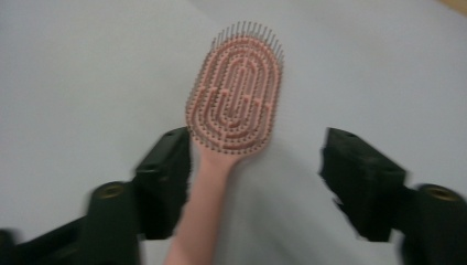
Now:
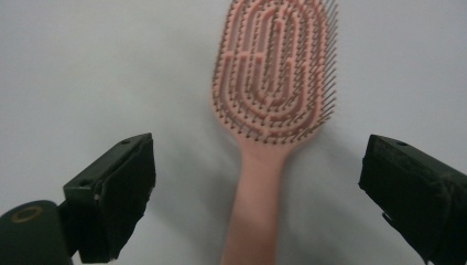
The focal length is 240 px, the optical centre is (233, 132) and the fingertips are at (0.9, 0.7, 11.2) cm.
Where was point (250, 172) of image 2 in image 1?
[204, 171]
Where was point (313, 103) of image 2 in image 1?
[259, 127]
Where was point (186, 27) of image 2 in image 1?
[174, 65]
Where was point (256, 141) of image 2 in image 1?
[212, 150]
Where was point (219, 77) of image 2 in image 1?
[193, 104]
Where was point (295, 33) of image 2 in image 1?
[254, 78]
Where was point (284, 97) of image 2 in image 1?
[239, 122]
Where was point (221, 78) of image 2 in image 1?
[195, 105]
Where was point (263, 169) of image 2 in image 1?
[215, 170]
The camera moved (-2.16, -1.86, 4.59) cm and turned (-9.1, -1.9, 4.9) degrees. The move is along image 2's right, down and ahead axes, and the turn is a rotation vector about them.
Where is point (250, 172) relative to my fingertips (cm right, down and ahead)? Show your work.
Match in image 1: (204, 171)
Lens distortion: small
With the camera's turn undone = (204, 171) rotated by (9.1, 1.9, -4.9) degrees = (214, 134)
Disparity in y = 134 − 172 = -38 px
Pixels from centre = 134 − 132 = 2 px
Depth = (focal length × move down − pixels from centre × move ahead) / disparity = (240 × (-1.86) − 2 × 4.59) / (-38) = (-446.4 − 9.18) / (-38) = -455.58 / (-38) = 12.0 cm
Right of the camera = (x − centre x) × depth / focal length = (250 − 233) × 12.0 / 240 = 0.8 cm
Down from the camera = (y − centre y) × depth / focal length = (172 − 132) × 12.0 / 240 = 2.0 cm
Offset = (right, down, depth) − fingertips = (0.8, 2.0, 12.0) − (0.9, 0.7, 11.2) = (-0.1, 1.3, 0.8) cm
If I closed now, would that point be between the fingertips? maybe
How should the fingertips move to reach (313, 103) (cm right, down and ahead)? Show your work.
Match in image 1: (259, 127)
Lens distortion: small
With the camera's turn undone = (259, 127) rotated by (9.1, 1.9, -4.9) degrees = (265, 86)
Disparity in x = 265 − 313 = -48 px
Pixels from centre = 265 − 233 = 32 px
Depth = (focal length × move right − pixels from centre × move ahead) / disparity = (240 × (-2.16) − 32 × 4.59) / (-48) = (-518.4 − 146.88) / (-48) = -665.28 / (-48) = 13.9 cm
Right of the camera = (x − centre x) × depth / focal length = (313 − 233) × 13.9 / 240 = 4.6 cm
Down from the camera = (y − centre y) × depth / focal length = (103 − 132) × 13.9 / 240 = -1.7 cm
Offset = (right, down, depth) − fingertips = (4.6, -1.7, 13.9) − (0.9, 0.7, 11.2) = (3.7, -2.4, 2.7) cm
If I closed now, would that point be between the fingertips? no
